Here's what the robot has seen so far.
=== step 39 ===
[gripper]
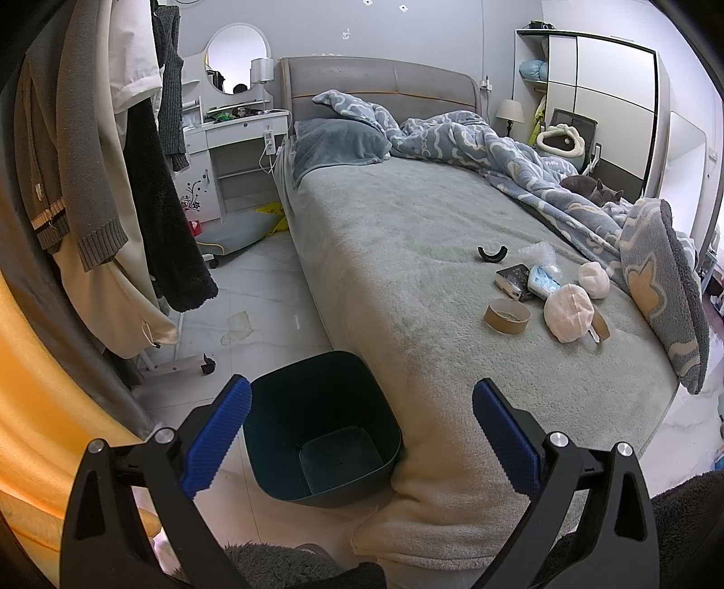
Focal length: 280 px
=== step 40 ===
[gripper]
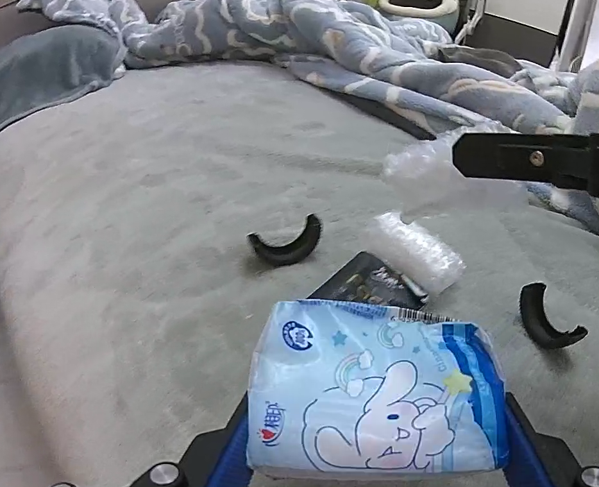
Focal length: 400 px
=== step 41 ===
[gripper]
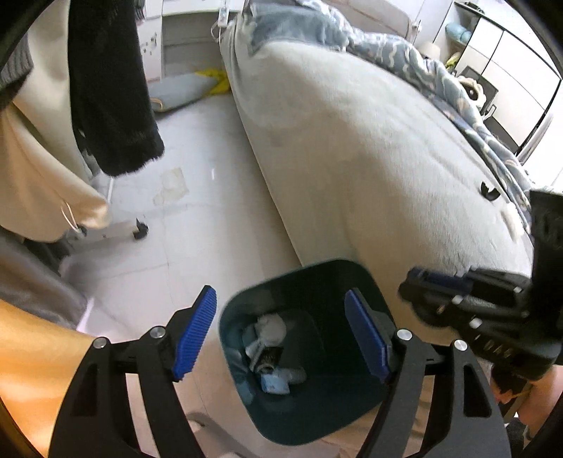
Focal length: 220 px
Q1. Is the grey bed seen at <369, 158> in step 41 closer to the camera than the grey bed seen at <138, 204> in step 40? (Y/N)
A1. Y.

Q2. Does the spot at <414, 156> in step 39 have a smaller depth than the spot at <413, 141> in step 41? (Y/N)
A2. N.

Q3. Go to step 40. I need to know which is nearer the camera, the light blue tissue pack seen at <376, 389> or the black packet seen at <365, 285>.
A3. light blue tissue pack

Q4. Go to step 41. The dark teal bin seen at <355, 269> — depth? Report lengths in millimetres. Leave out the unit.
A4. 294

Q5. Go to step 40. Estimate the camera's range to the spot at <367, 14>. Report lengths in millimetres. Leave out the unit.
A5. 861

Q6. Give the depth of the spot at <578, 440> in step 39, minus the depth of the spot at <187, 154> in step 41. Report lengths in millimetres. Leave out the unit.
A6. -559

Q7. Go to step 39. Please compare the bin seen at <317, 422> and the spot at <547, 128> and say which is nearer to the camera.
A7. bin seen at <317, 422>

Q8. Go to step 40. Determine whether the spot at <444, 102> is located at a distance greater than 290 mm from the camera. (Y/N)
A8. Y.

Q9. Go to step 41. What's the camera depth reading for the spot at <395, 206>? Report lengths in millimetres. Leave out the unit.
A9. 245

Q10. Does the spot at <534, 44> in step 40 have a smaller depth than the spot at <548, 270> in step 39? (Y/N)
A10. N.

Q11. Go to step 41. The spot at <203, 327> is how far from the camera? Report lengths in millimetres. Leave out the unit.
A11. 91

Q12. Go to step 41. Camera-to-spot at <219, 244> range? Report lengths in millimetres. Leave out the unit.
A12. 585

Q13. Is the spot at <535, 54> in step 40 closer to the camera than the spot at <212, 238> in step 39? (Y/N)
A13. N.

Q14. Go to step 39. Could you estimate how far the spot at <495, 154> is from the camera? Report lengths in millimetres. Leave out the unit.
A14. 801

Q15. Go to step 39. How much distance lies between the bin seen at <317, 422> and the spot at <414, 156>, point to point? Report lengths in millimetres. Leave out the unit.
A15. 1094

